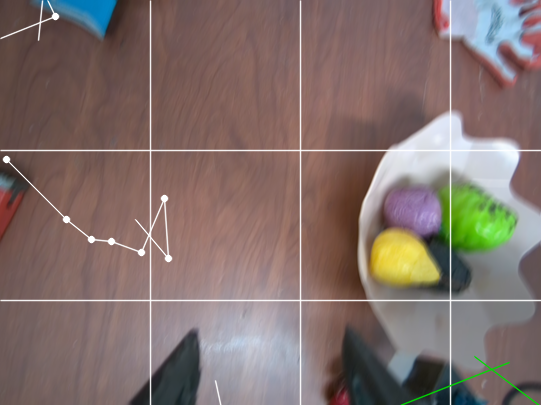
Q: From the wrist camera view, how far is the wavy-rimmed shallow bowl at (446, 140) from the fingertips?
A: 29.5 centimetres.
